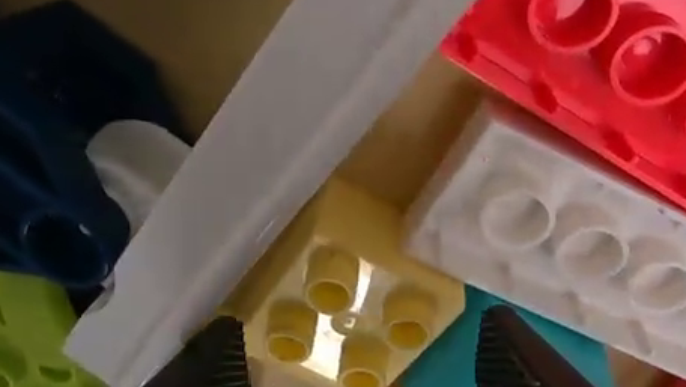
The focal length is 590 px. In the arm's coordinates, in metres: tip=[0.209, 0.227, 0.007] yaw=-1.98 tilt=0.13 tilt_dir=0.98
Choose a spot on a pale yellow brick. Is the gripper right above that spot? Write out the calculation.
Pale yellow brick: at (384, 313)
Spot straight below the gripper: (371, 288)
Gap right in the picture ≈ 0.002 m
Gap up in the picture ≈ -0.006 m
Picture right, in the arm's axes = (cos(yaw), sin(yaw)) = (cos(-1.98), sin(-1.98)) = (-0.398, -0.917)
Picture up, in the arm's axes = (-sin(yaw), cos(yaw)) = (0.917, -0.398)
Move = gap right × picture right + gap up × picture up = 0.002 × (-0.398, -0.917) + (-0.006) × (0.917, -0.398) = (-0.006, 0.001) m
Goal = tip + move = (0.209, 0.227) + (-0.006, 0.001) = (0.203, 0.228) m
Length of the move = √((-0.006)² + 0.001²) = 0.006 m
Lined up (within 0.02 m)? 0.006 < 0.02, so yes
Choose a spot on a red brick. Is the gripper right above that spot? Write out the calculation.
Red brick: at (655, 57)
Spot straight below the gripper: (371, 288)
Gap right in the picture ≈ 0.045 m
Gap up in the picture ≈ 0.042 m
Picture right, in the arm's axes = (cos(yaw), sin(yaw)) = (cos(-1.98), sin(-1.98)) = (-0.398, -0.917)
Picture up, in the arm's axes = (-sin(yaw), cos(yaw)) = (0.917, -0.398)
Move = gap right × picture right + gap up × picture up = 0.045 × (-0.398, -0.917) + 0.042 × (0.917, -0.398) = (0.021, -0.058) m
Goal = tip + move = (0.209, 0.227) + (0.021, -0.058) = (0.230, 0.169) m
Length of the move = √(0.021² + (-0.058)²) = 0.062 m
Lined up (within 0.02 m)? 0.062 ≥ 0.02, so no
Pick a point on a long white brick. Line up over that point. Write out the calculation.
Long white brick: at (587, 252)
Spot straight below the gripper: (371, 288)
Gap right in the picture ≈ 0.039 m
Gap up in the picture ≈ 0.005 m
Picture right, in the arm's axes = (cos(yaw), sin(yaw)) = (cos(-1.98), sin(-1.98)) = (-0.398, -0.917)
Picture up, in the arm's axes = (-sin(yaw), cos(yaw)) = (0.917, -0.398)
Move = gap right × picture right + gap up × picture up = 0.039 × (-0.398, -0.917) + 0.005 × (0.917, -0.398) = (-0.011, -0.038) m
Goal = tip + move = (0.209, 0.227) + (-0.011, -0.038) = (0.198, 0.189) m
Length of the move = √((-0.011)² + (-0.038)²) = 0.040 m
Lined up to begin with (within 0.02 m)? 0.040 ≥ 0.02, so no
